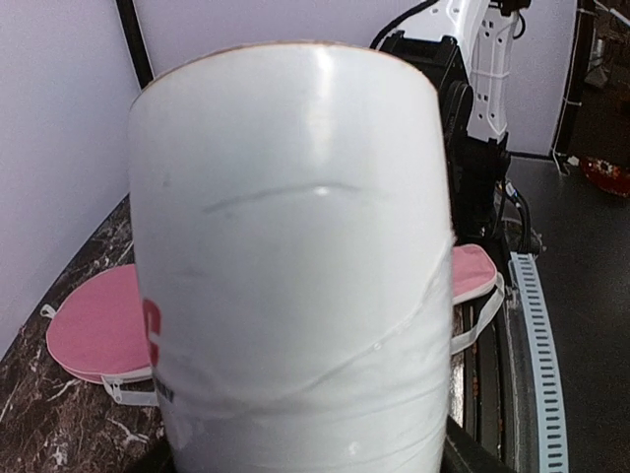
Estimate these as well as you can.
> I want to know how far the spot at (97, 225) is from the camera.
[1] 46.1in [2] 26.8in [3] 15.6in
2
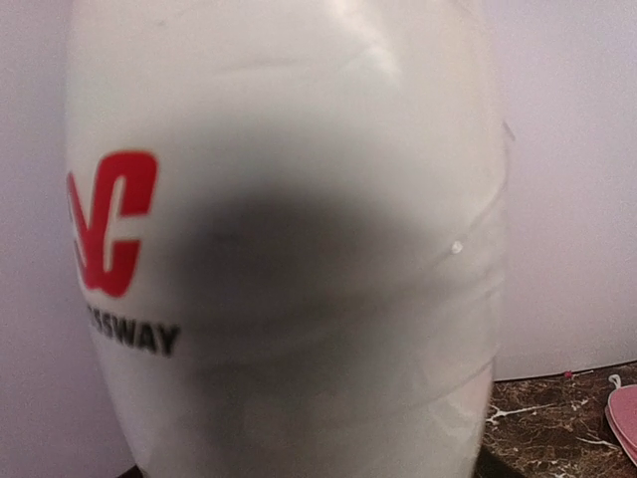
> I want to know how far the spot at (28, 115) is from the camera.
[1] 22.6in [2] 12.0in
2
